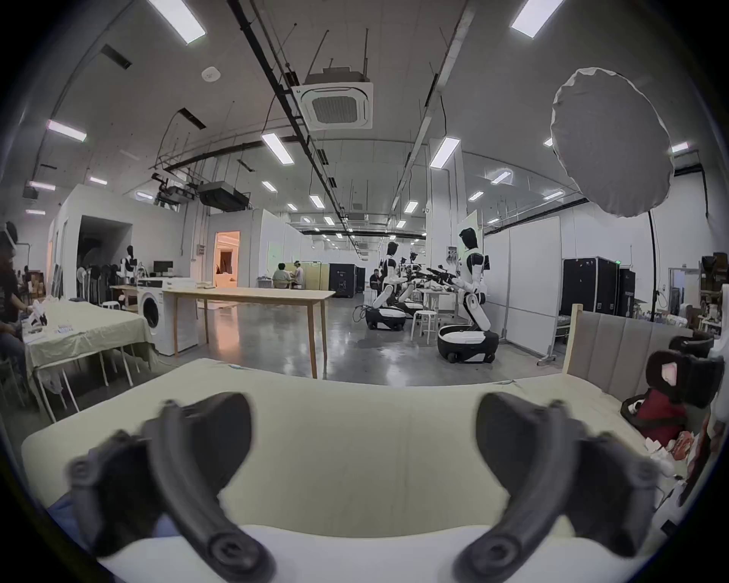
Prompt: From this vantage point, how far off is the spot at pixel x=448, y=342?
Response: Roughly 88.6in

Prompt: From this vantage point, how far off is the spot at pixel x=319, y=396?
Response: Roughly 29.7in

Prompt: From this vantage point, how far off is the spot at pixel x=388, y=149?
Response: Roughly 233.7in

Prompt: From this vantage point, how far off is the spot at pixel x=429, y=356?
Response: Roughly 98.4in

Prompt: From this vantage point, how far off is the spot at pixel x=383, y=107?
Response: Roughly 159.2in

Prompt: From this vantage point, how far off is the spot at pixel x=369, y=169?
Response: Roughly 284.1in

